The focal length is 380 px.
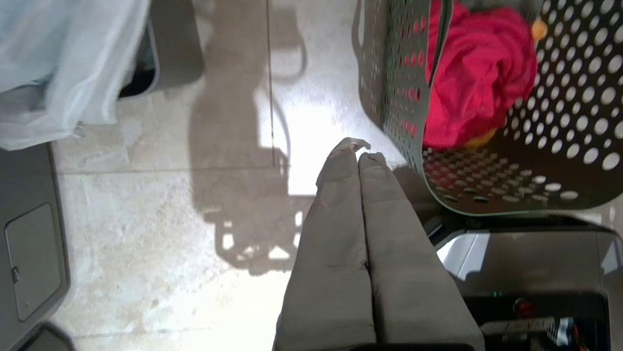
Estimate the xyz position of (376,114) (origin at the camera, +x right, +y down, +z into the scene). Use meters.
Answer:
(0.130, -0.123, 0.757)

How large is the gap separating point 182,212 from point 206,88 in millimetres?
247

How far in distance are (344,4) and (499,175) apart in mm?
423

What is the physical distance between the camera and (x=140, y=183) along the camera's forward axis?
73.6cm

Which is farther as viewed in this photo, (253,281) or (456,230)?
(253,281)

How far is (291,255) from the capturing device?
79.1 cm

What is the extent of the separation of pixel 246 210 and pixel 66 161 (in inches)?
13.51

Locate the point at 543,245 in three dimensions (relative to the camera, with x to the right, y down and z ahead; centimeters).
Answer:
(32.2, 9.7, 51.1)

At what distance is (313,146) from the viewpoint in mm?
756

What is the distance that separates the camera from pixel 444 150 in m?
0.661

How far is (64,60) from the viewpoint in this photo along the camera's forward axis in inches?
12.88

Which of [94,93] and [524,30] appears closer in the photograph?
[94,93]

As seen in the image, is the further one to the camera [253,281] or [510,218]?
[253,281]

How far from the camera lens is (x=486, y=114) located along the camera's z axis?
23.26 inches

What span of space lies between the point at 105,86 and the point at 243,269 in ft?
1.758

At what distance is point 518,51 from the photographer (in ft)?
1.721

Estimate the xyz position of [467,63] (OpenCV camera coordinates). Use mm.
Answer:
(209, -150, 504)

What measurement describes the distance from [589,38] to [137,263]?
0.860 metres

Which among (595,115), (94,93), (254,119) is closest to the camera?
(94,93)

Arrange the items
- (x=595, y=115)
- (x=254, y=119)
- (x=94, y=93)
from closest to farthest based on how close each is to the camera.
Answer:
(x=94, y=93) < (x=595, y=115) < (x=254, y=119)

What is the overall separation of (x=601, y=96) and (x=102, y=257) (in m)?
0.886

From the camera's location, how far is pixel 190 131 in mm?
727

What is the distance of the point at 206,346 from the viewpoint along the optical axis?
2.717ft
